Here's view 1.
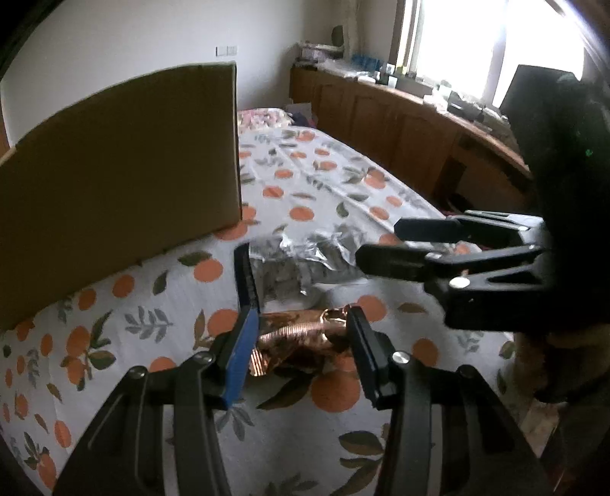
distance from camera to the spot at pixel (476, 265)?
8.5 centimetres

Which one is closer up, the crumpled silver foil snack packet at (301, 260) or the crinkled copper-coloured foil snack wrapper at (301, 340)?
the crinkled copper-coloured foil snack wrapper

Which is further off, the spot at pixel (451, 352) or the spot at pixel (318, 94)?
the spot at pixel (318, 94)

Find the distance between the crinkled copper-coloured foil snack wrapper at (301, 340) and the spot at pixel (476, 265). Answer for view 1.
9.3 centimetres

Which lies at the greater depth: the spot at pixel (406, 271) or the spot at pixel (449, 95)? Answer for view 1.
the spot at pixel (449, 95)

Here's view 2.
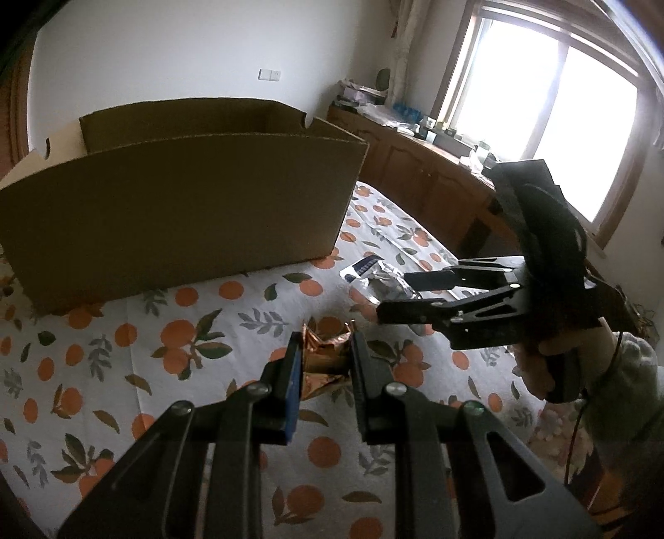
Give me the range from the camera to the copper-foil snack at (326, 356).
11.6 centimetres

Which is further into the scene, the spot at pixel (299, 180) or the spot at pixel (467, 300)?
the spot at pixel (299, 180)

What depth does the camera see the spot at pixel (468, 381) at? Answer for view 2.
19.4 centimetres

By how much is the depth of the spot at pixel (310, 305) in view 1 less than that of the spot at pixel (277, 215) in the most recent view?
5.7 centimetres

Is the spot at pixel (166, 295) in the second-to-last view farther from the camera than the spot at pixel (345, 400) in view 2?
nope

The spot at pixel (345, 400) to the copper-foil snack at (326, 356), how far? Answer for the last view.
6.7 centimetres

